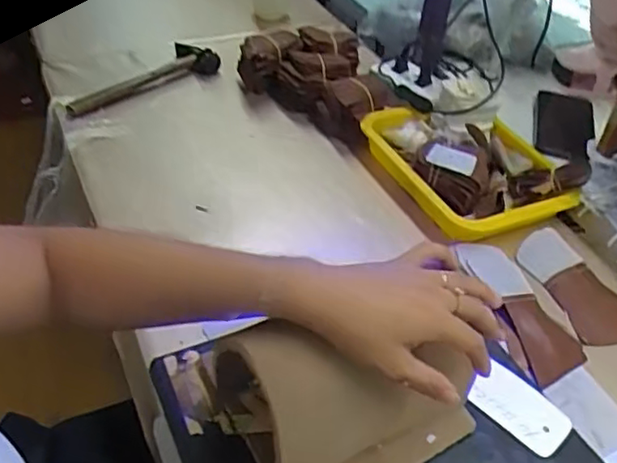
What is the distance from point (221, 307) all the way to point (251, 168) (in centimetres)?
40.5

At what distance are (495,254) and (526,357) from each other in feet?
0.399

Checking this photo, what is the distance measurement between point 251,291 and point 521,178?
0.488 meters

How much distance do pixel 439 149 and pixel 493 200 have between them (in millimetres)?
90

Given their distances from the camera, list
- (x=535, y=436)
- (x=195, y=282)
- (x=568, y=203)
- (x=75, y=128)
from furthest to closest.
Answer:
(x=75, y=128) → (x=568, y=203) → (x=535, y=436) → (x=195, y=282)

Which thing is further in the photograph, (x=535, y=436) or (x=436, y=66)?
(x=436, y=66)

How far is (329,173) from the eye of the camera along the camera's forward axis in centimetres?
81.7

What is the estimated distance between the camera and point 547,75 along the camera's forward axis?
966 mm

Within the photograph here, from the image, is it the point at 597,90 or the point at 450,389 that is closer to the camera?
the point at 450,389

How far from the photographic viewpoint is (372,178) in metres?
0.811

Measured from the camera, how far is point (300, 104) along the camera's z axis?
2.908 feet

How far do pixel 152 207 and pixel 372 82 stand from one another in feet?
1.243

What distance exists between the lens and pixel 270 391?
0.422m

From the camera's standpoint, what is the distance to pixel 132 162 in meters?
0.797

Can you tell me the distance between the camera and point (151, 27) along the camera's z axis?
1.028m

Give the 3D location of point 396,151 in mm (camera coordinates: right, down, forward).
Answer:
(115, -105, 824)

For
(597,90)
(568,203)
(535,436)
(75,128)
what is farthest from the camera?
(597,90)

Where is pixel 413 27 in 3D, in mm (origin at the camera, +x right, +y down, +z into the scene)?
(166, -324, 994)

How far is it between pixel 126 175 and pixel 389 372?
0.483 m

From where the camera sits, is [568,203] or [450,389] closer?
[450,389]

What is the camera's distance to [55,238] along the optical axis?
443mm

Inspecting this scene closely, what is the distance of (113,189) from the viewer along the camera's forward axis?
2.530ft

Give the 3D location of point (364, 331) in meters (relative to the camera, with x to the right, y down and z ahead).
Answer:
(0.036, 0.065, 0.406)
